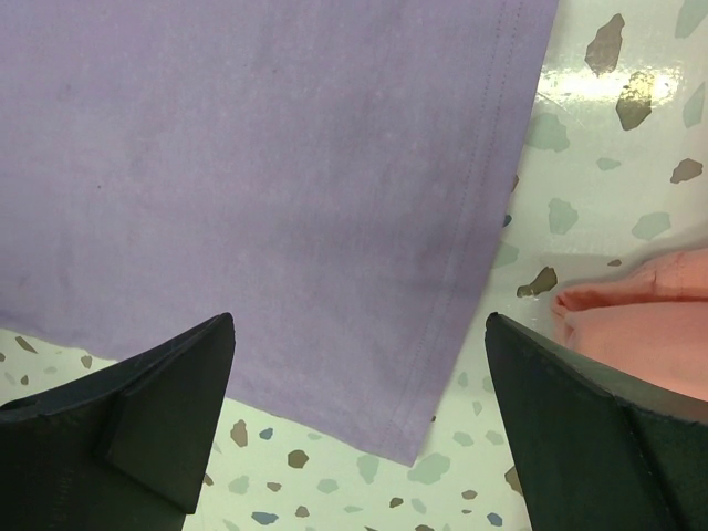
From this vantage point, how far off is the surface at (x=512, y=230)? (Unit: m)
That's 0.191 m.

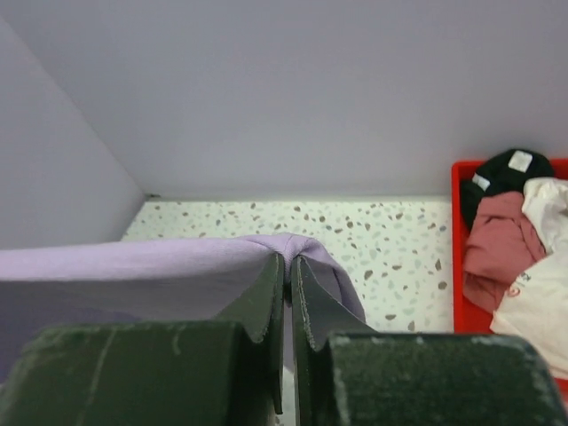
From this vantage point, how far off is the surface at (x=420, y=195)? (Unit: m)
That's 0.807 m.

